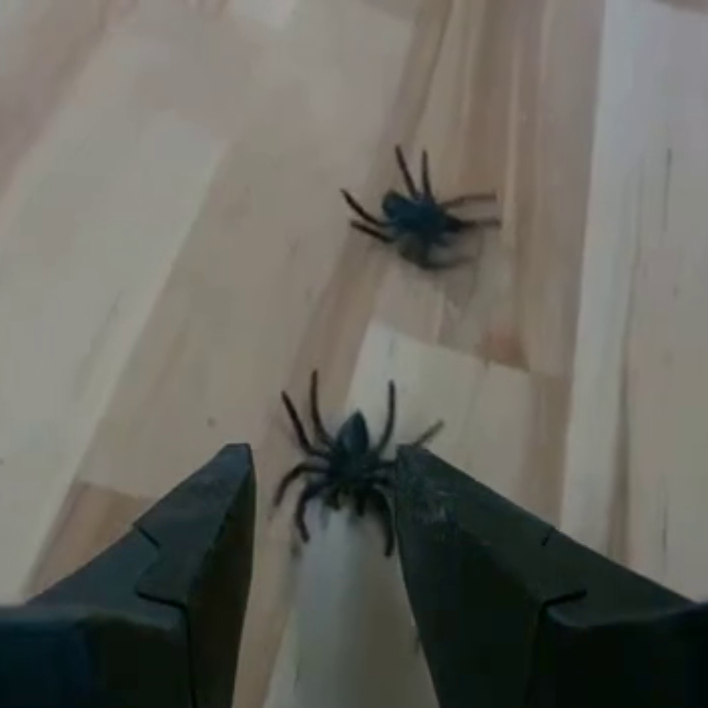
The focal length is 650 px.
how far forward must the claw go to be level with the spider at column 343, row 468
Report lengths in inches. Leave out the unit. 0.4
